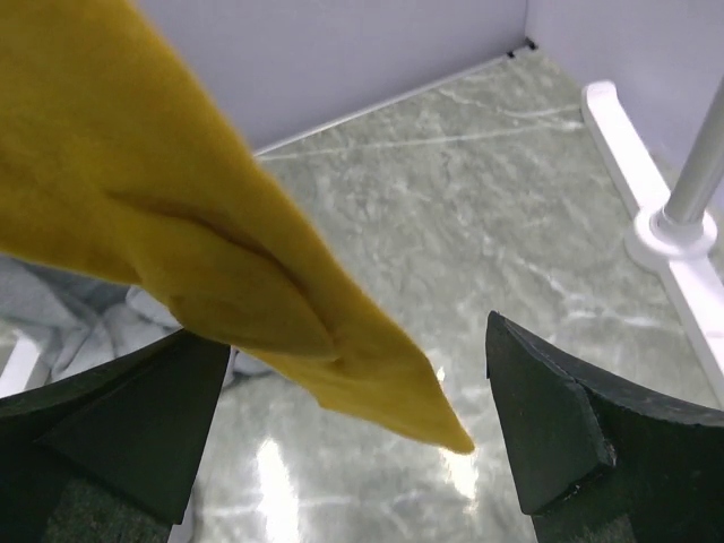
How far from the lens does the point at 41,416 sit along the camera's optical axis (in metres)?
0.066

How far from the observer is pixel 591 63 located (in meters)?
0.466

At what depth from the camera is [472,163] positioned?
0.453m

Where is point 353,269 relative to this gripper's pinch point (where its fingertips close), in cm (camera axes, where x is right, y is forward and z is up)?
(-1.0, 26.0, 1.8)

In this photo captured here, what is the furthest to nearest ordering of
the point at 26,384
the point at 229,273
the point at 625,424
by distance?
the point at 26,384
the point at 229,273
the point at 625,424

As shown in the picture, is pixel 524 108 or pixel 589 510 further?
pixel 524 108

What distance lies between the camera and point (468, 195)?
1.415 ft

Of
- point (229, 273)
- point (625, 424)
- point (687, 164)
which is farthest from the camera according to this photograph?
point (687, 164)

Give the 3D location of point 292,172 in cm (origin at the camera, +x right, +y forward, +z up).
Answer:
(-8.7, 49.6, 10.8)

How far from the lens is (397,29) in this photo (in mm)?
516

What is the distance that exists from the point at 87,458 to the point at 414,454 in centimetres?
27.1

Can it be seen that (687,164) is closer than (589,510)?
No

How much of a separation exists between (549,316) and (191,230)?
31.9 centimetres

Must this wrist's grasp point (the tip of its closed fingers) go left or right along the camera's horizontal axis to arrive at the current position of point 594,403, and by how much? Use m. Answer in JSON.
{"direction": "right", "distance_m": 0.045}

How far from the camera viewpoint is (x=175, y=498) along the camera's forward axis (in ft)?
0.359

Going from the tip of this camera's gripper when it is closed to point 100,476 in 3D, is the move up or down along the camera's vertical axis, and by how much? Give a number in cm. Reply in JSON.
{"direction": "down", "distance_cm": 1.9}

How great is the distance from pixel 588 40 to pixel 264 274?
19.83 inches

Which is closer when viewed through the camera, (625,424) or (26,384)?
(625,424)

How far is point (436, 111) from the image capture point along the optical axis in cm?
50.5

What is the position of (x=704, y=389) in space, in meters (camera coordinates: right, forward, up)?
(0.229, 0.302, -0.083)

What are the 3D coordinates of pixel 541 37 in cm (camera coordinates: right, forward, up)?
(21.0, 54.2, 28.5)

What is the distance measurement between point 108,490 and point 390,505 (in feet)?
0.841

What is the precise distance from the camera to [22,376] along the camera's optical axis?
15.42 inches

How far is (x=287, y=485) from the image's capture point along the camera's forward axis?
1.048 feet

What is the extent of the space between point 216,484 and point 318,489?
7.9 centimetres

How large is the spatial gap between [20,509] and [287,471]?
0.284 metres

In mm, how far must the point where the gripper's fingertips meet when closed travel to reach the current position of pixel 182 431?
61
